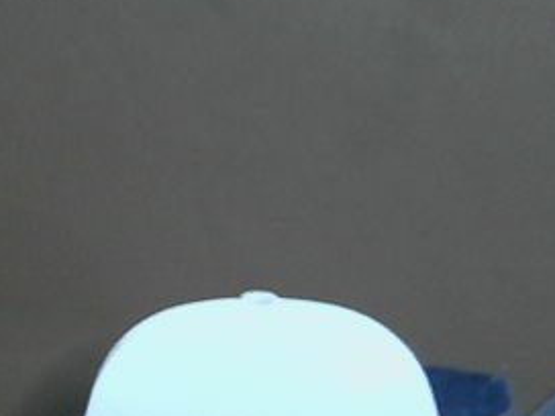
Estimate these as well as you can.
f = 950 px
**Question:** Tell me the distance from the viewpoint to the surface at (147, 206). Answer in mm.
**Answer:** approximately 165 millimeters

**Question:** Where along the depth axis is the surface at (502, 143), counting from the camera? Answer in mm.
**Answer:** approximately 170 millimeters

**Question:** The surface at (292, 15) closer than 300 millimeters to the lens? Yes or no?
**Answer:** yes

**Question:** I need the actual distance from the surface at (147, 206) to the surface at (502, 143), not the on-screen one. Answer in mm.
**Answer:** approximately 63 millimeters

